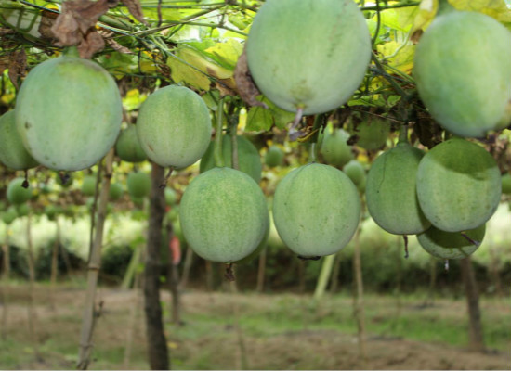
estimated width of the hanging melon near (69, 112): 17 centimeters.
camera range to the small green fruit near (452, 242): 158 centimeters.
closer to camera (the fruit stem near (219, 135) vs the hanging melon near (69, 112)): The hanging melon.
sensor-to-withered leaf near (246, 83) distance: 134 centimeters.
true length of the fruit stem near (219, 135): 14 centimeters.
